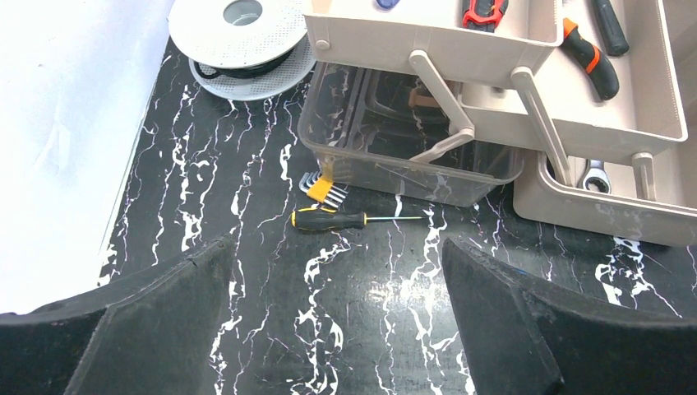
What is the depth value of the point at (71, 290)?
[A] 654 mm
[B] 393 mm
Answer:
[B] 393 mm
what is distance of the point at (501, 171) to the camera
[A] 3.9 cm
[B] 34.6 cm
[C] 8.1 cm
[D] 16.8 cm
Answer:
[B] 34.6 cm
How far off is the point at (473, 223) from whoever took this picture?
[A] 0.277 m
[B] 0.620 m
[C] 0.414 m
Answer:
[C] 0.414 m
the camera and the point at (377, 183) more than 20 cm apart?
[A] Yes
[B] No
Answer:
[A] Yes
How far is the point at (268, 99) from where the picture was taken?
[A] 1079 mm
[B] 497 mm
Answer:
[B] 497 mm
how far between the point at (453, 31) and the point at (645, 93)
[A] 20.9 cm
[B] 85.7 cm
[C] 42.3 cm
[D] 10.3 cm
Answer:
[A] 20.9 cm
